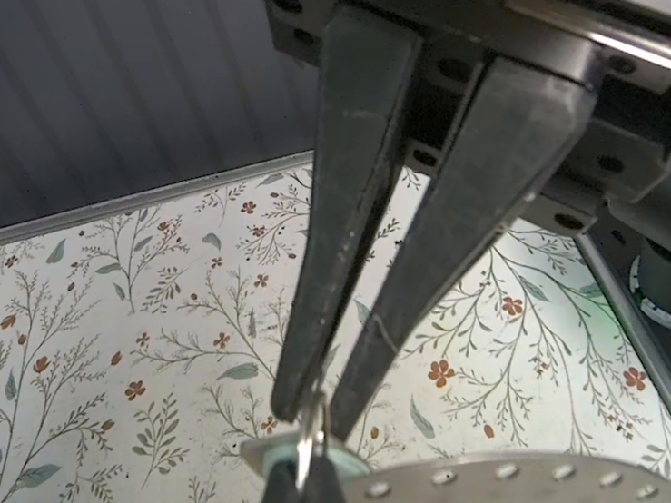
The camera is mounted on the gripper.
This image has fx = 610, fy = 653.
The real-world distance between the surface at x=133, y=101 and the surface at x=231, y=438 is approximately 35.9 cm.
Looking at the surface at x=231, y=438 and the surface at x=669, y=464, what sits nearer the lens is the surface at x=669, y=464.
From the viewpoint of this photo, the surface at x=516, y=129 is 11.8 cm away.
